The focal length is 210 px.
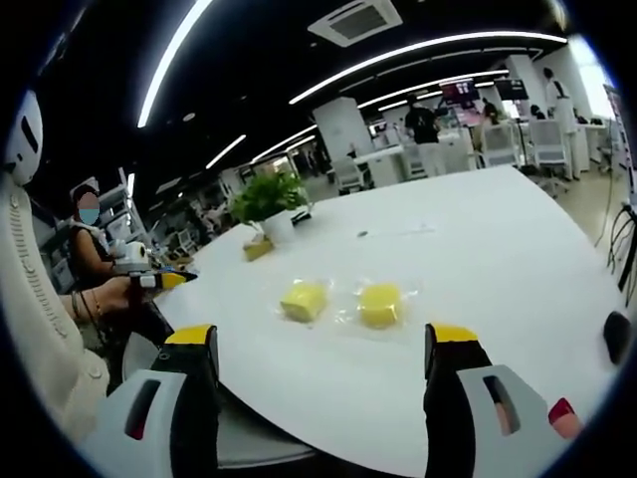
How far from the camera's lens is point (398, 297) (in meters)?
0.327

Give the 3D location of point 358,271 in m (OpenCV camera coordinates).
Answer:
(0.097, 0.089, 0.514)

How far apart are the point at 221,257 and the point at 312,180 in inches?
165.63

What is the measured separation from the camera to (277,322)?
17.61 inches

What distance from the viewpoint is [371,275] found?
1.567 ft

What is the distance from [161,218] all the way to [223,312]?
219.64 inches

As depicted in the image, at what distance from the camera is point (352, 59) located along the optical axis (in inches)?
114.53

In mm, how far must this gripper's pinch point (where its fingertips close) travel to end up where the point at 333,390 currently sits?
206

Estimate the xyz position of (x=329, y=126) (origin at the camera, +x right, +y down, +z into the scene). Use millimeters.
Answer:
(267, -2869, 5053)

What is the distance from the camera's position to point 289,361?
1.069 ft

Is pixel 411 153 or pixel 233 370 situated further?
pixel 411 153

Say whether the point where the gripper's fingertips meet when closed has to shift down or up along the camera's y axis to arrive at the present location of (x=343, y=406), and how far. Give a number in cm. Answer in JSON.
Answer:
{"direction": "down", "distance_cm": 17.6}

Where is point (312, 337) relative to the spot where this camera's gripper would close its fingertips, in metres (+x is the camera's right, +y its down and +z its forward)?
(-0.026, 0.138, 0.240)

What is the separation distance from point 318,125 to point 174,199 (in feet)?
14.253

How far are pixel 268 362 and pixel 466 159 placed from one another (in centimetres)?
334.5

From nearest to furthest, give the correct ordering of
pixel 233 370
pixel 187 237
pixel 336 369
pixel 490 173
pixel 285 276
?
pixel 336 369
pixel 233 370
pixel 285 276
pixel 490 173
pixel 187 237

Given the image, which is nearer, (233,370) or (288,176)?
(233,370)

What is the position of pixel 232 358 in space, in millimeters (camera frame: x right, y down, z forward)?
(-189, 268, 371)

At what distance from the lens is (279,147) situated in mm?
5169

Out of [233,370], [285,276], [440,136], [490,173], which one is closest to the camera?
[233,370]

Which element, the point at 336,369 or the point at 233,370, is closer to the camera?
the point at 336,369

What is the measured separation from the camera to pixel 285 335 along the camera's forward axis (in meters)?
0.399

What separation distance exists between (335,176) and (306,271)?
3327 mm

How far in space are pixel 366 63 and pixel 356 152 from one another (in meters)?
2.506

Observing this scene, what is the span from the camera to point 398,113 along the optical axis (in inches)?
189.31

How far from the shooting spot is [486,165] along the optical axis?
5.774 ft

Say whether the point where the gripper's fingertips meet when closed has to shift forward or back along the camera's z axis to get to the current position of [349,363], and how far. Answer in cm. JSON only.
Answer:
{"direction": "forward", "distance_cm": 15.4}
